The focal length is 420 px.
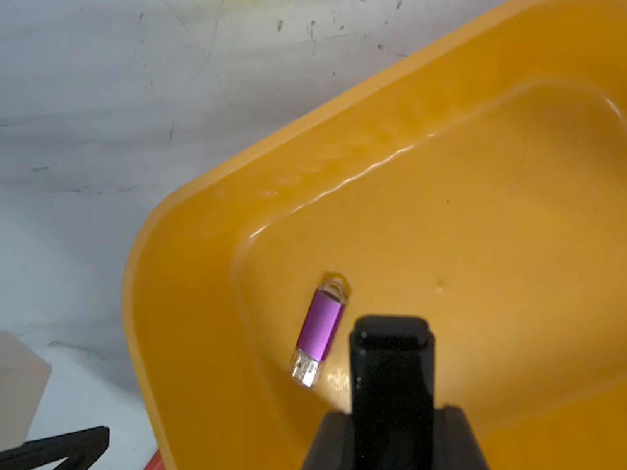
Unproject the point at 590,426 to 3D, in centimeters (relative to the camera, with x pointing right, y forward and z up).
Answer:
(11.7, 16.8, -7.5)

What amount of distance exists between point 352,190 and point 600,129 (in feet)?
0.399

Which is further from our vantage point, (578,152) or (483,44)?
(578,152)

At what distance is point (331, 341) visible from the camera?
23.0 cm

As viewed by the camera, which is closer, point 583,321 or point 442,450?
point 442,450

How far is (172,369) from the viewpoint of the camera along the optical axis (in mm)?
219

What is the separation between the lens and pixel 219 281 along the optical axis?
0.252 m

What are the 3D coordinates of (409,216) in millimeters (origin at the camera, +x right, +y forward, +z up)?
(49, 209, 9)

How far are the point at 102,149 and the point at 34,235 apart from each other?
7.7 centimetres

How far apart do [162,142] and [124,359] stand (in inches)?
5.02

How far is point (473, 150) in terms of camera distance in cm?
19.3

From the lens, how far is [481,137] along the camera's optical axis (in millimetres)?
191

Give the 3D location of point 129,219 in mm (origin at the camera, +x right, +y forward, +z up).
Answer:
(-110, 288, 11)

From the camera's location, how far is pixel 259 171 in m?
0.189

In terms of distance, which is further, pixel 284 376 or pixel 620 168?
pixel 284 376

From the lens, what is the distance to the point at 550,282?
183 millimetres

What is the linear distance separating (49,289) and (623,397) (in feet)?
1.109

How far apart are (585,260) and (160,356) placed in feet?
0.652

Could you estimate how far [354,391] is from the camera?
87mm

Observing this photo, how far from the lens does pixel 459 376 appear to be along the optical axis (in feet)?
0.670

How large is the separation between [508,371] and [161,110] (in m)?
0.238

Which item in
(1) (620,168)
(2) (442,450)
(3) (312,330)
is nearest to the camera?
(2) (442,450)

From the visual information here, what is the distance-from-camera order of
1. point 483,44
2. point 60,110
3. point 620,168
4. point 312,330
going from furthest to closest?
point 60,110, point 312,330, point 620,168, point 483,44
